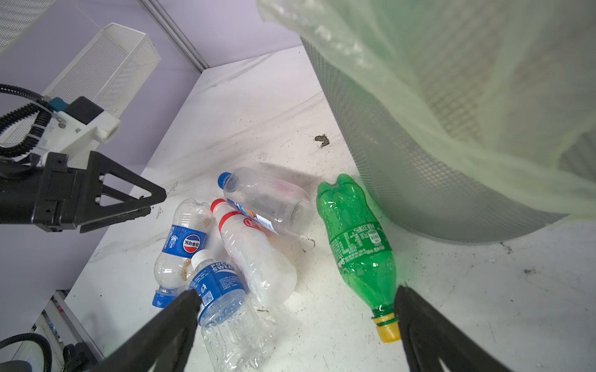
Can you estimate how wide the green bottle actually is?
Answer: 57 millimeters.
